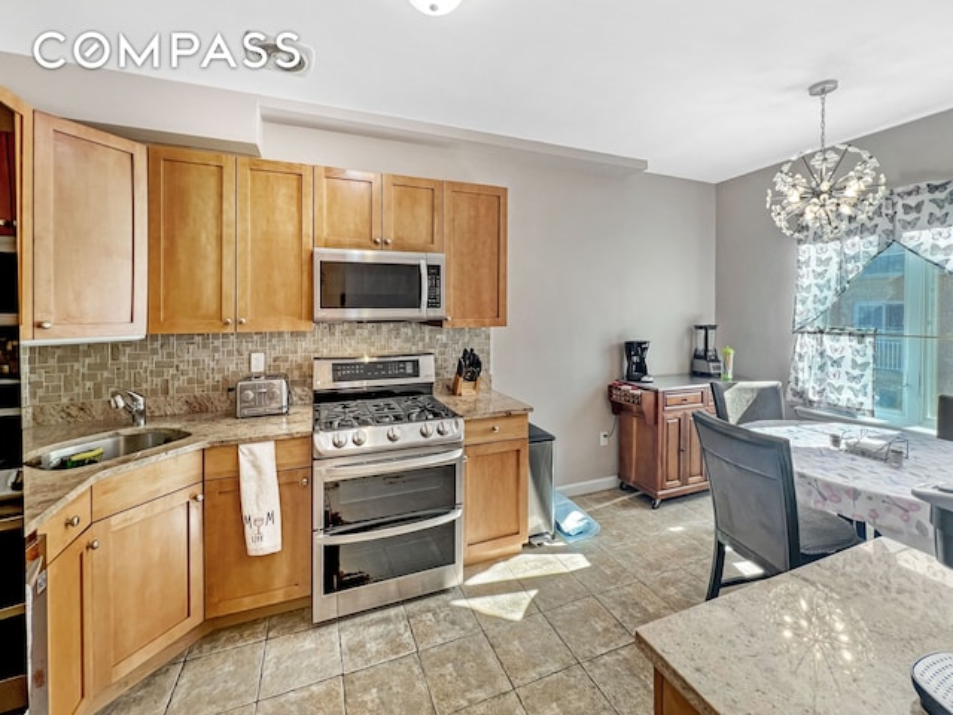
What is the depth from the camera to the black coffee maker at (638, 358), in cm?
388.1
